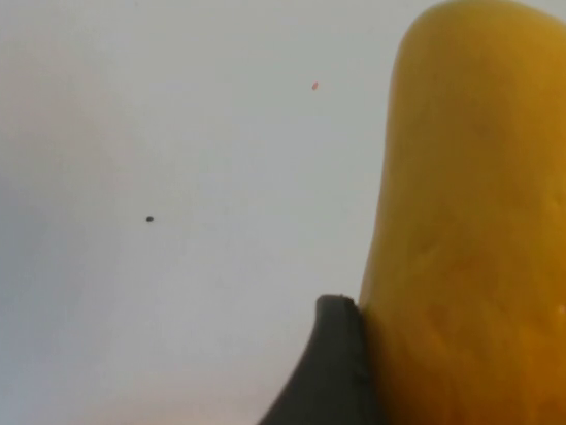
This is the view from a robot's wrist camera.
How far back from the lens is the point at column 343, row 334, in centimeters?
9.8 centimeters
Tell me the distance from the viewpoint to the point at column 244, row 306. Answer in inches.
11.0 inches
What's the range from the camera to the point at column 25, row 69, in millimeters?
283 millimeters
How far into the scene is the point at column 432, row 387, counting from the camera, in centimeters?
8.9 centimeters
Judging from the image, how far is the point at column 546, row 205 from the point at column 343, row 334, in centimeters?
3.6 centimeters
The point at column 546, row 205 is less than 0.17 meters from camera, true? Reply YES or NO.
YES
